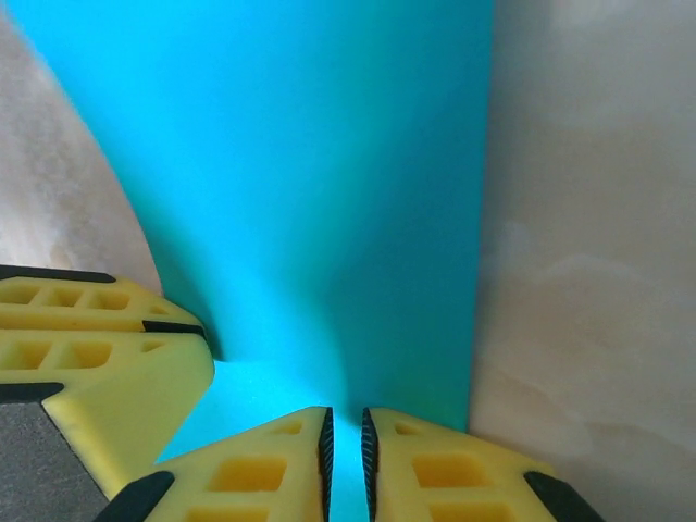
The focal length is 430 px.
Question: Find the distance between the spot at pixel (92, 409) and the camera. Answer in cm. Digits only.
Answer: 9.1

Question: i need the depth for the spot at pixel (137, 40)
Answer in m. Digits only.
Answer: 0.099

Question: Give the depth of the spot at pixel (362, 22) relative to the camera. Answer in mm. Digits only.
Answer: 65

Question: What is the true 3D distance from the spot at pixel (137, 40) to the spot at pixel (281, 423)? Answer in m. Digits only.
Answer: 0.092

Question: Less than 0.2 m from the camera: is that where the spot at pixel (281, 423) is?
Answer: yes

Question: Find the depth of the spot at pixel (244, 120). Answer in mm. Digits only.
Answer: 88

